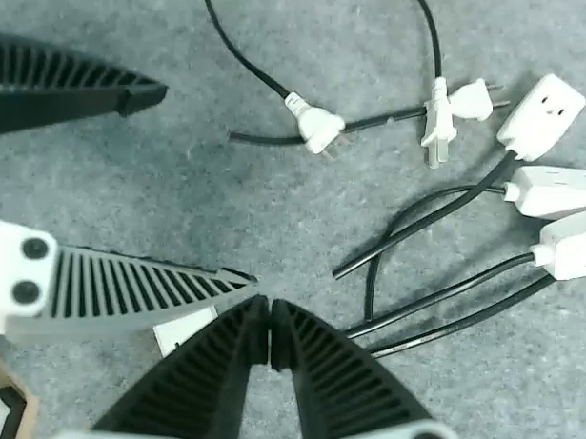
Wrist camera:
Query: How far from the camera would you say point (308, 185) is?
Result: Approximately 25.5 centimeters.
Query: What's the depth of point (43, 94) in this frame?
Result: Approximately 11.8 centimeters.
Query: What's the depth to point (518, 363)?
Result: Approximately 23.4 centimeters.
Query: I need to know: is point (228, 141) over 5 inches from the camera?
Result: Yep.
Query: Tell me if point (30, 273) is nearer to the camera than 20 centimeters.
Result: Yep.
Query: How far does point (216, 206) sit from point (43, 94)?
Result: Approximately 13.7 centimeters.
